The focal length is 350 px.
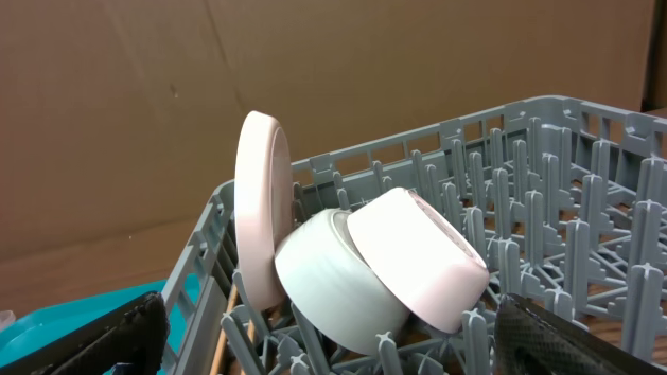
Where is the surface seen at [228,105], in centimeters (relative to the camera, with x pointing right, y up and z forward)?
(-17.6, 13.7, 57.2)

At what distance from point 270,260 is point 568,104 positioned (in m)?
0.420

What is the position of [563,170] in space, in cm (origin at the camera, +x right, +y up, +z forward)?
(27.9, 2.1, 41.8)

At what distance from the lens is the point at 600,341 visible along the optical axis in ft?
0.221

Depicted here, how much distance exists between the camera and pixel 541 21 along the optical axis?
517 millimetres

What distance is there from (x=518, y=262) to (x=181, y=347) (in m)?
0.263

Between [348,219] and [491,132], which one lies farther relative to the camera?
[491,132]

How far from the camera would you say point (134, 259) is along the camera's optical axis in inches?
22.28

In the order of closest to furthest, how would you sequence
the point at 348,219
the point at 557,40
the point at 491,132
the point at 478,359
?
1. the point at 478,359
2. the point at 348,219
3. the point at 491,132
4. the point at 557,40

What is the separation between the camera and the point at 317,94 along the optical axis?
56.4cm

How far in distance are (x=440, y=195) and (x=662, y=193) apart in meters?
0.214

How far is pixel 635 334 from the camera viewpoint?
0.224m

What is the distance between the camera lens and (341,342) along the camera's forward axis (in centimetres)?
22.4

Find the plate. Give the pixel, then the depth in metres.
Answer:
(259, 208), 0.240 metres

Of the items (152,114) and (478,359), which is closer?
(478,359)

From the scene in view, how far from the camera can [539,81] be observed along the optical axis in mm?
552

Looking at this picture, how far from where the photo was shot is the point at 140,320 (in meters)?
0.082

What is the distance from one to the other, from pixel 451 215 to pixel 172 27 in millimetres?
490
